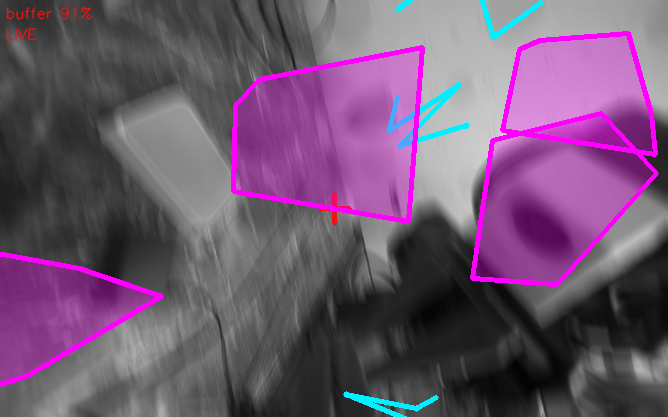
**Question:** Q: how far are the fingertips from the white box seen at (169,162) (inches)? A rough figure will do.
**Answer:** 7 inches

